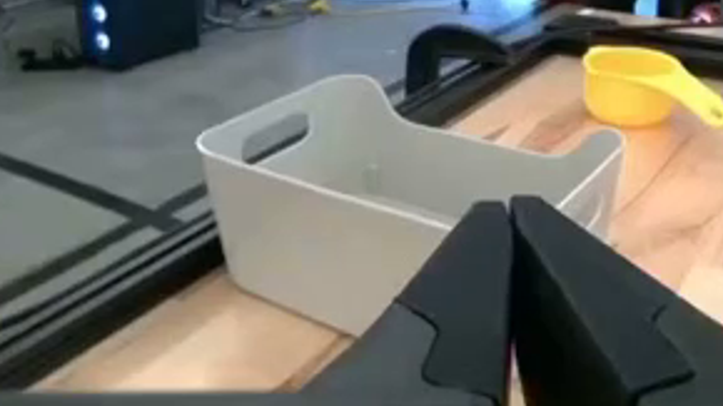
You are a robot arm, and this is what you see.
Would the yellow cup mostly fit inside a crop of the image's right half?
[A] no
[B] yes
[B] yes
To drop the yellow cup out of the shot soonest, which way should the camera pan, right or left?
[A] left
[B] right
[A] left
